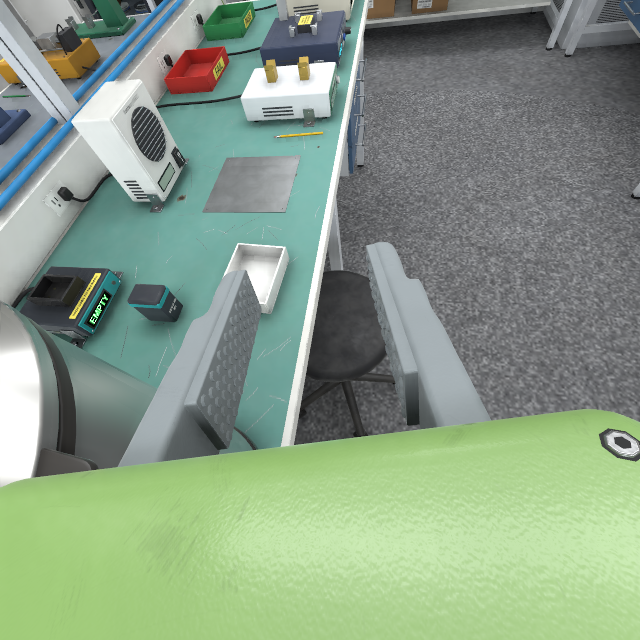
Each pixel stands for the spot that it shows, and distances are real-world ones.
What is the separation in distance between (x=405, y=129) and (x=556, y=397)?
6.095 feet

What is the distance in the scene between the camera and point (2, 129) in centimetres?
101.8

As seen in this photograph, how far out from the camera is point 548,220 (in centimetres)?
158.9

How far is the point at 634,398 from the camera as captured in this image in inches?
45.08

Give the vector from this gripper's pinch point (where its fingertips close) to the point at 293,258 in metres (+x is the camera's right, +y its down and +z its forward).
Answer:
(-0.048, -0.099, 0.480)

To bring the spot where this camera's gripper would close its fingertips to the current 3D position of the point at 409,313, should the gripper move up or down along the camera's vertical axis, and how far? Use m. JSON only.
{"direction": "down", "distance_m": 0.022}

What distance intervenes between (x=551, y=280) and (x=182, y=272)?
154.5cm

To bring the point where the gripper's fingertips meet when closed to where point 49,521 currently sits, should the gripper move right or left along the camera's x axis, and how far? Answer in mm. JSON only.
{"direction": "left", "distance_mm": 36}

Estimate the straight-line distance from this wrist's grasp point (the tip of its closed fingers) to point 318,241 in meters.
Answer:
0.512

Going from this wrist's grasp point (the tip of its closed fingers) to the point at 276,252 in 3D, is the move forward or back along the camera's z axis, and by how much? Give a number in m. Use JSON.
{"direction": "forward", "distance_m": 0.467}

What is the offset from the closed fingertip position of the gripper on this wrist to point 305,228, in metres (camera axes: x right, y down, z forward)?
(-0.026, -0.169, 0.516)

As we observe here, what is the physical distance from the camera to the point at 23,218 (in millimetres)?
668

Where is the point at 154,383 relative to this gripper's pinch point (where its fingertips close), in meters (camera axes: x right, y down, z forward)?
(-0.274, 0.130, 0.383)

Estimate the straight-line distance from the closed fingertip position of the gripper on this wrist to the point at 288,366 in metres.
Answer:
0.384

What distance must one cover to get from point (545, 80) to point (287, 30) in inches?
86.26

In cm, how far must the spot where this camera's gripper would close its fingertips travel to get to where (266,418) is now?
38.1

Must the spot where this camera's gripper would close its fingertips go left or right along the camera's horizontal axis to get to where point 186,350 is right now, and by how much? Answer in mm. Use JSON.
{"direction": "left", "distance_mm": 36}

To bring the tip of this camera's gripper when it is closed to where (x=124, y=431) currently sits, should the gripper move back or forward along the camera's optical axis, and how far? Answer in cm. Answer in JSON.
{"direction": "forward", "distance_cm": 3.5}

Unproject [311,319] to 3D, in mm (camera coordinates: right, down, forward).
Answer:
(-15, -1, 553)

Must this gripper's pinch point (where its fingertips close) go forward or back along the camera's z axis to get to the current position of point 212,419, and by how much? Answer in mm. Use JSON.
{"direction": "back", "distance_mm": 60}
